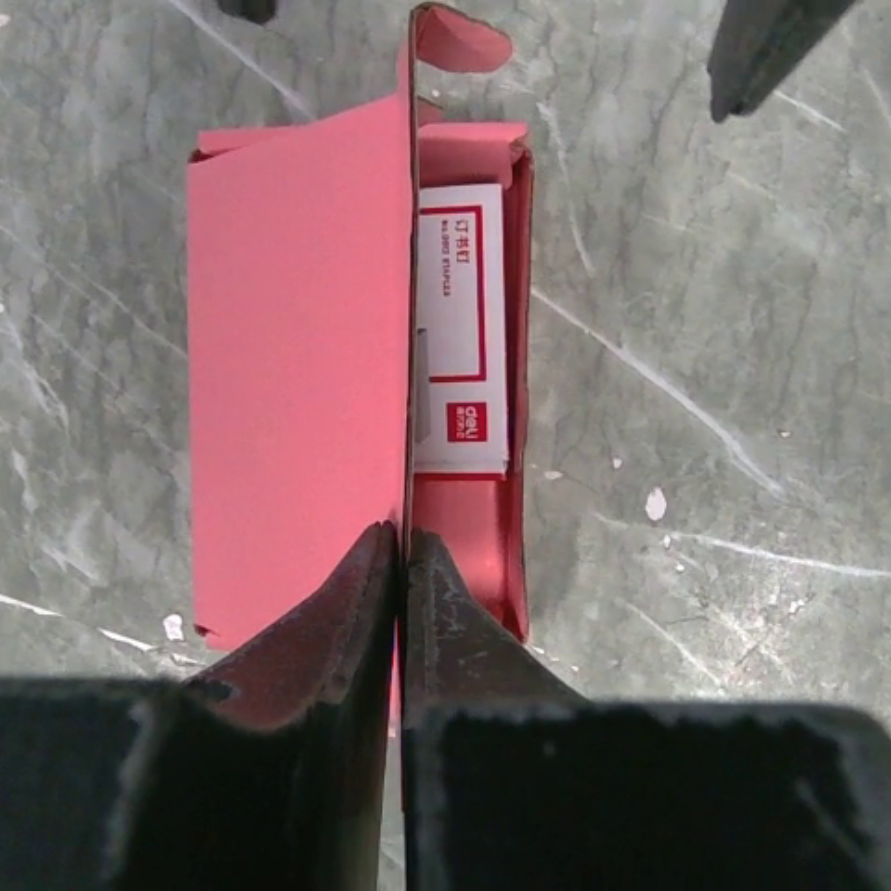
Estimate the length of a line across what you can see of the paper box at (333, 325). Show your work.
Real span: about 8.4 cm
Endpoints: (188, 325), (524, 325)
Span in pixels = 524 - 188 = 336 px
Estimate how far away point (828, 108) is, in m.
0.201
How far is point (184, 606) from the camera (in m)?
0.234
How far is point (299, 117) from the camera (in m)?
0.216
